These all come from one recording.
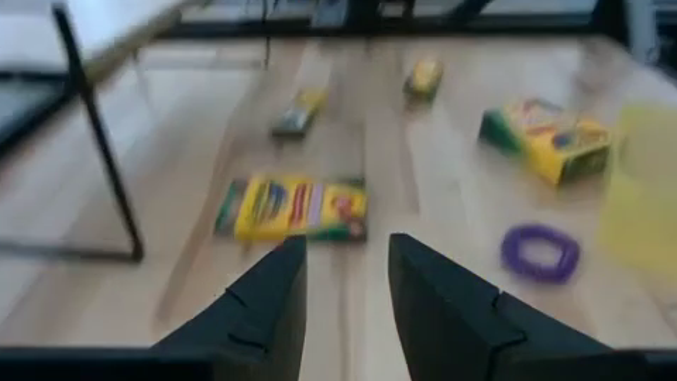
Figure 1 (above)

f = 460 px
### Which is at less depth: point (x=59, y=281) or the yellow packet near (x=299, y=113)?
Point (x=59, y=281)

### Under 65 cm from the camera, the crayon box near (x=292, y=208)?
Yes

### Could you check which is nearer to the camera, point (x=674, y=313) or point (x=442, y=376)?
Point (x=442, y=376)

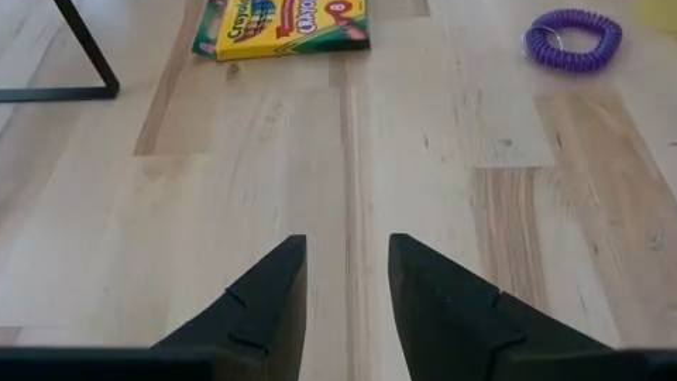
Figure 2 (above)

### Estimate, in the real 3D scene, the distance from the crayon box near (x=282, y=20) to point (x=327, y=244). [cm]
16.5 cm

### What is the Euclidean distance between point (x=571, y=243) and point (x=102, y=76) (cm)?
26.6 cm

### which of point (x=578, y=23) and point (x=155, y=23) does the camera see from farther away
Point (x=155, y=23)

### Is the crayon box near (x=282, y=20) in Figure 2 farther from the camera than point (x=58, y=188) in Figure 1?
No

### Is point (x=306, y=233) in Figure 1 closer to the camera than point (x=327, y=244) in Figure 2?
No

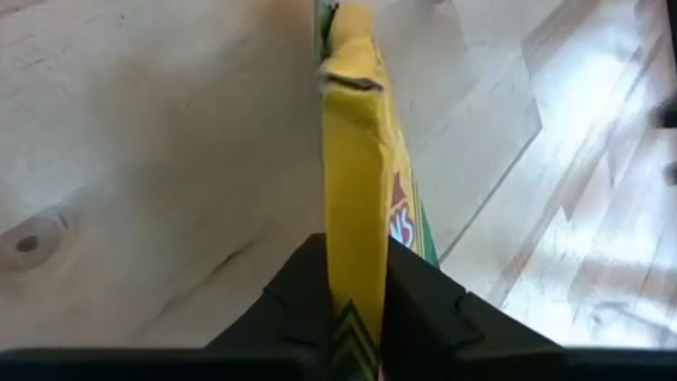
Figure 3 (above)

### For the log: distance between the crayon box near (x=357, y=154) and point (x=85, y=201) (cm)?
5.3 cm

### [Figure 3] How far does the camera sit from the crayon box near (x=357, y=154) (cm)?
6.9 cm

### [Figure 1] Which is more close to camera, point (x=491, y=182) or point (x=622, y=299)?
Point (x=622, y=299)

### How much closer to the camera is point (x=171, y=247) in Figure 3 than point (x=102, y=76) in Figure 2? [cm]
17.0 cm

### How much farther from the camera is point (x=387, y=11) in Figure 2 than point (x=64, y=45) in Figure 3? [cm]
22.9 cm

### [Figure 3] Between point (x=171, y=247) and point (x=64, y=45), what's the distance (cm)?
4.4 cm

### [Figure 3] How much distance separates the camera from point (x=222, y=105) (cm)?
10.2 cm

